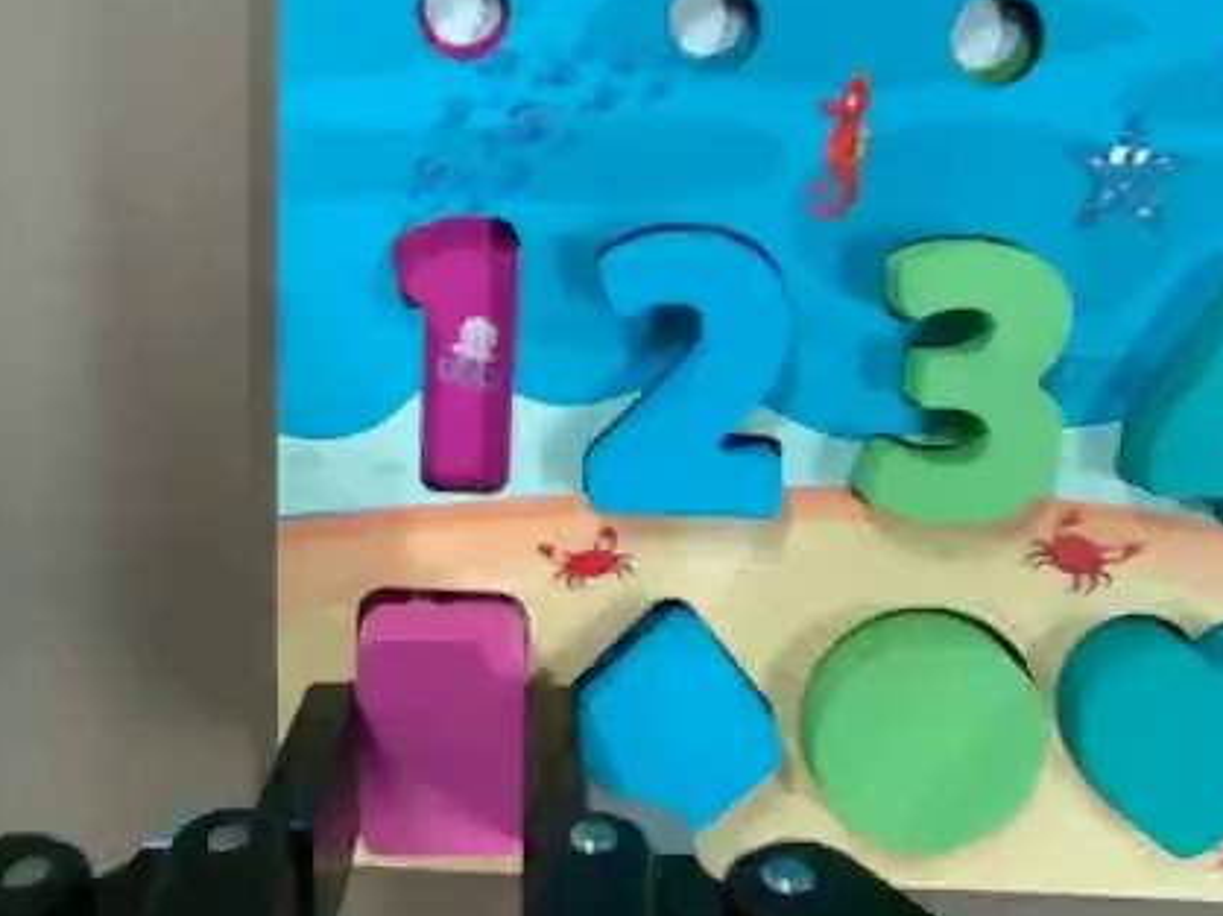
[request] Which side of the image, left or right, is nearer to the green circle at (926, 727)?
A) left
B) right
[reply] B
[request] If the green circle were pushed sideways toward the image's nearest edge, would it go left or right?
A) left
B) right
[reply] B
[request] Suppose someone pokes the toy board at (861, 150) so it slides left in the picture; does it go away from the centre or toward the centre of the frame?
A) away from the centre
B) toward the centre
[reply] B
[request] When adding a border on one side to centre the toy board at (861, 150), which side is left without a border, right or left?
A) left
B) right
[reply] A
